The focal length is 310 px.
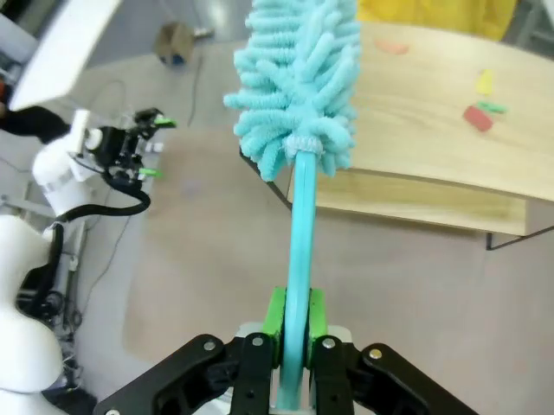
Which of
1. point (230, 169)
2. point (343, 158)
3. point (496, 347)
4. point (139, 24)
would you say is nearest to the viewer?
point (343, 158)

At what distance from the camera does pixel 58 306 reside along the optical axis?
5.524ft

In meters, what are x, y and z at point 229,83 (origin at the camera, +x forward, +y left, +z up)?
(1.847, 0.289, 0.828)

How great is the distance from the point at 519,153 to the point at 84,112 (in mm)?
641

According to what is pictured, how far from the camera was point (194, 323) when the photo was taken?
656 millimetres

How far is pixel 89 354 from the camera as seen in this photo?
1.721 meters

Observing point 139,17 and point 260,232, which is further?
point 139,17

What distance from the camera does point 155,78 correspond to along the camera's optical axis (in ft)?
6.740

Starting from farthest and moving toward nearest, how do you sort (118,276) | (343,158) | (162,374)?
(118,276) > (343,158) > (162,374)

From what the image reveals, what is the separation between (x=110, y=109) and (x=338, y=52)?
2.526 m

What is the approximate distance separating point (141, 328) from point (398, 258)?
612 millimetres

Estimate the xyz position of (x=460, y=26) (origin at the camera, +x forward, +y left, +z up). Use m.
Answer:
(0.500, -0.395, 0.404)

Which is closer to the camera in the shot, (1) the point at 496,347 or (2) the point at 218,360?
(2) the point at 218,360

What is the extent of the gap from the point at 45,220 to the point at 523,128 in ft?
8.852

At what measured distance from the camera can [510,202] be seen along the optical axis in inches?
15.67

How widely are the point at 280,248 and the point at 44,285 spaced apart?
0.464m

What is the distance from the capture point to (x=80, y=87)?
2.364m

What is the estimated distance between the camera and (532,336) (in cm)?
46.2

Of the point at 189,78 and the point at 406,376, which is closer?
the point at 406,376

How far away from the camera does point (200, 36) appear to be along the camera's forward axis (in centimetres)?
200.0

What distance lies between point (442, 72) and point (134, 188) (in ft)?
1.700

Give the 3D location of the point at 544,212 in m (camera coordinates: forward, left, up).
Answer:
(0.507, -0.591, 0.005)

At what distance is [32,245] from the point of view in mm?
403
